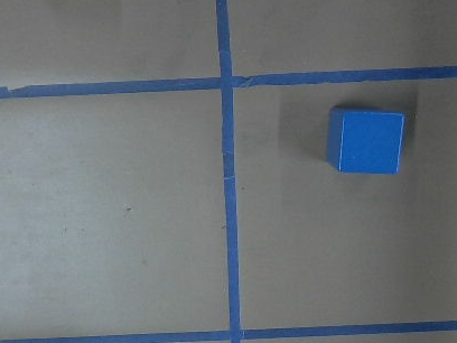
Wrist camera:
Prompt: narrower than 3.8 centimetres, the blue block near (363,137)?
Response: no

